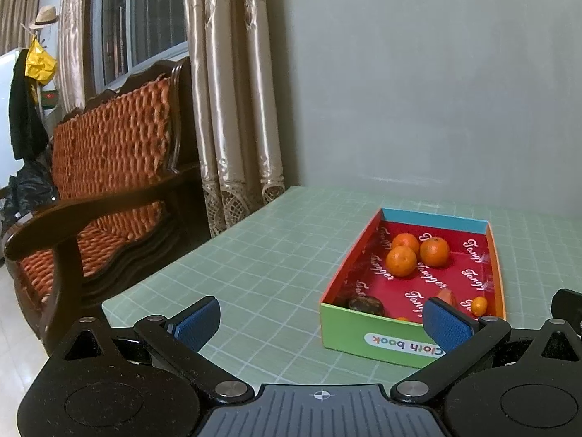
Because of the tiny orange fruit at (401,259), which side of the frame is the safe lane, right or left?

left

Between the tiny orange fruit at (401,259) and the image centre, which has the larger pixel x-coordinate, the centre or the object?

the object

